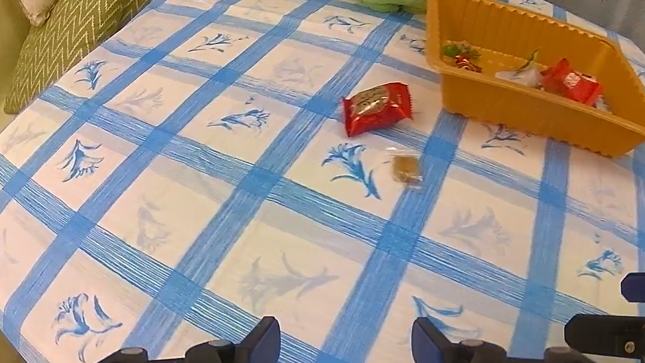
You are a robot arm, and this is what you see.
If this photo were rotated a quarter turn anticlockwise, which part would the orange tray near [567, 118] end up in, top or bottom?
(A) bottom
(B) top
(B)
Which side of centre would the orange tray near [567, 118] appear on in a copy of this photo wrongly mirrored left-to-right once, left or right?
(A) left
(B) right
(A)
